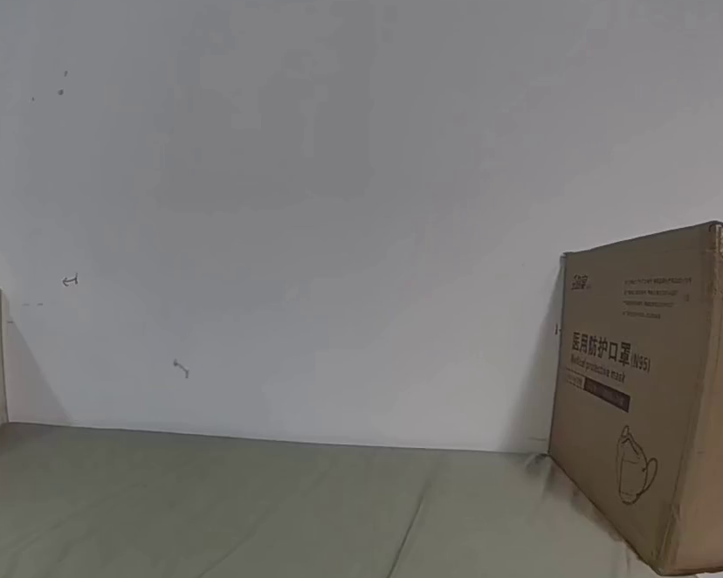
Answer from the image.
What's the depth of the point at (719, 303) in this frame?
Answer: ~54.2 centimetres
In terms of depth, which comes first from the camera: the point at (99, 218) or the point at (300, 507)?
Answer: the point at (300, 507)
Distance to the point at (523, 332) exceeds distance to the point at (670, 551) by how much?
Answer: ~62.7 centimetres
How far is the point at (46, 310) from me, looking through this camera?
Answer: ~120.7 centimetres
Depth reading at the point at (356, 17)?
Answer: ~119.4 centimetres
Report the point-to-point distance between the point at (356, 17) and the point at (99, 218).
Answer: ~83.8 centimetres
